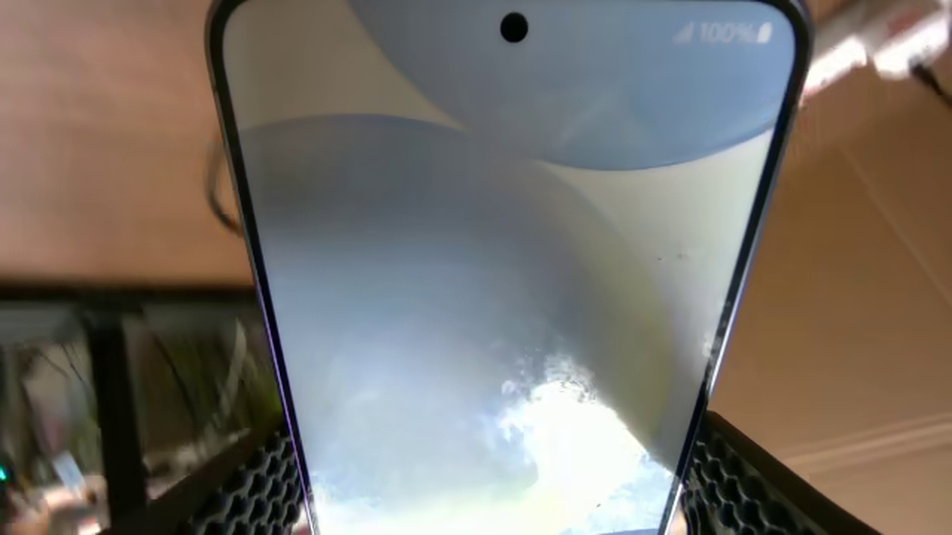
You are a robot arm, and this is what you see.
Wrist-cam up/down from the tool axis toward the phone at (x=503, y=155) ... up
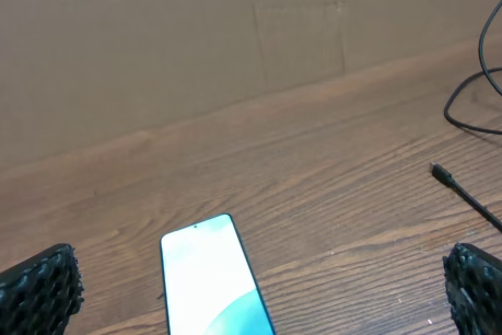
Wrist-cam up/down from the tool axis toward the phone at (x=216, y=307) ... down
